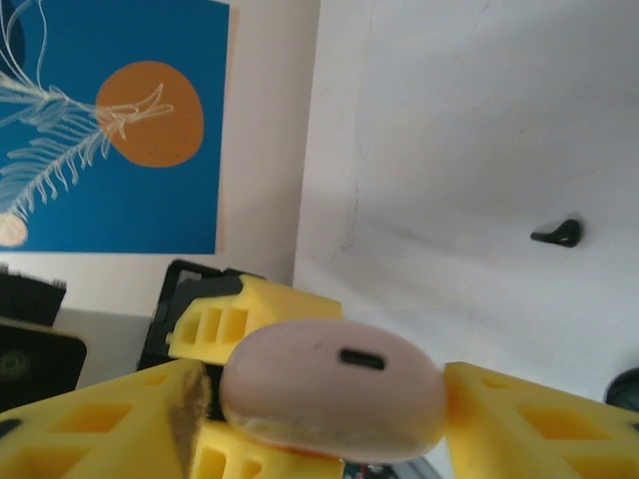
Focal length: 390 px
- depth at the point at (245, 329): 0.113 m
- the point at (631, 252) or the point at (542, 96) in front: the point at (631, 252)
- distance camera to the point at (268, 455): 0.087 m
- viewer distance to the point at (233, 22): 0.636 m
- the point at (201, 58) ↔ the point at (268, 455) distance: 0.662 m
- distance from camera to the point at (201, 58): 0.628 m
